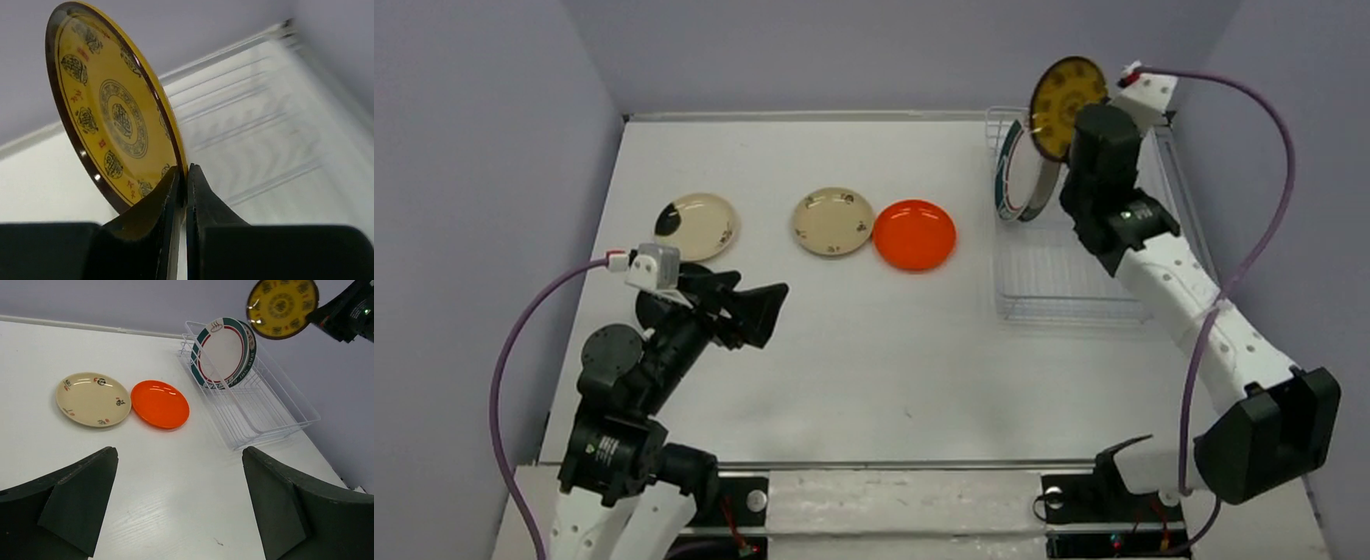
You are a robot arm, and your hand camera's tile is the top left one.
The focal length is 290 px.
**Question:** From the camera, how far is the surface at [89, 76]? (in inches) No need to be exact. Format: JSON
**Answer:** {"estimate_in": 8}

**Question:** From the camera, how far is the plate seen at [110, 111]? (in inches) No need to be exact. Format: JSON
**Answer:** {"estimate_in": 8}

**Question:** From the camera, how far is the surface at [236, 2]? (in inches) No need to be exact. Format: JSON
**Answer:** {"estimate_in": 21}

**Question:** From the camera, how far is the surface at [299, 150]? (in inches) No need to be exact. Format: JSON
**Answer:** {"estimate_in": 18}

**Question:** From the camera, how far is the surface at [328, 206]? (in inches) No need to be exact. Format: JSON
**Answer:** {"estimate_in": 16}

